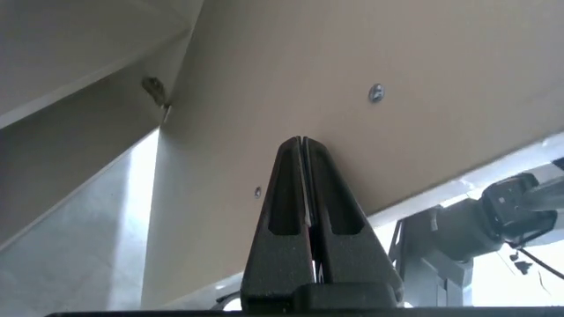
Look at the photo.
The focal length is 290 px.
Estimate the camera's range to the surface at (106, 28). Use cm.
37.5 centimeters
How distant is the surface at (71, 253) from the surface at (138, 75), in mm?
387 millimeters
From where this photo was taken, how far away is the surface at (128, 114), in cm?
63.0 centimeters
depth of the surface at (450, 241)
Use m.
0.410 meters
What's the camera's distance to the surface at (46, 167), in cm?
50.7 centimeters
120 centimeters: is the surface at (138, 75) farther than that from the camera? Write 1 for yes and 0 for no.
0
